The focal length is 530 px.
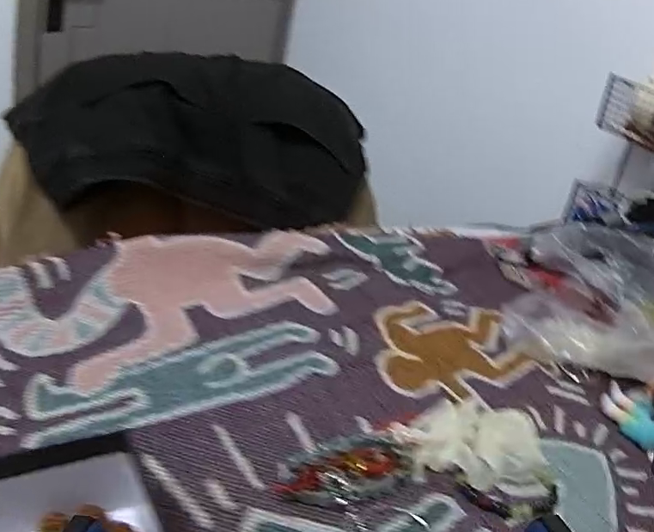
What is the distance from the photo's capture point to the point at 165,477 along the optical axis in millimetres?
263

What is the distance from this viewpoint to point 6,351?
12.91 inches

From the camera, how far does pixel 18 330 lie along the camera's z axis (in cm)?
35.0

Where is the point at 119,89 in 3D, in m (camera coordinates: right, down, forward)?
(-0.248, -0.225, 0.591)

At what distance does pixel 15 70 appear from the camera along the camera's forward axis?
126.2cm

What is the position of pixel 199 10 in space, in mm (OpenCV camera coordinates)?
(-386, -825, 1510)

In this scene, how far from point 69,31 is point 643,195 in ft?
4.87

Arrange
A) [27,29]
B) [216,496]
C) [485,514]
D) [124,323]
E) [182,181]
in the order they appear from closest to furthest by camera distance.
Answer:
1. [216,496]
2. [485,514]
3. [124,323]
4. [182,181]
5. [27,29]

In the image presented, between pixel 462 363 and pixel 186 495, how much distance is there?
250 millimetres

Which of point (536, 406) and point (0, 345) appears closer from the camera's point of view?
point (0, 345)

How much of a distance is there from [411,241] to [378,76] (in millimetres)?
938

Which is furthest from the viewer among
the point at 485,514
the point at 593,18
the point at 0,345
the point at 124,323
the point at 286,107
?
the point at 593,18

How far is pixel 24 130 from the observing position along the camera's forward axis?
20.85 inches

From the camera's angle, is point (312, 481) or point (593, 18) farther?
point (593, 18)

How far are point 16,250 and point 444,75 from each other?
1.01 metres

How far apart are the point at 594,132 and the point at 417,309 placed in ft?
2.20

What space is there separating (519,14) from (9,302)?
106.9cm

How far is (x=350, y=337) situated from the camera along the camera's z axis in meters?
0.42

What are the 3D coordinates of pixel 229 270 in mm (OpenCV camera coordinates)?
(-86, 3, 466)

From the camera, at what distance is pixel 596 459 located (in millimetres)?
339

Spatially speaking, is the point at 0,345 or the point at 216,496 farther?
the point at 0,345

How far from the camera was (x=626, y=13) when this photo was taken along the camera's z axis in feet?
2.60

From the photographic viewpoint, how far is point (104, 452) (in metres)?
0.21
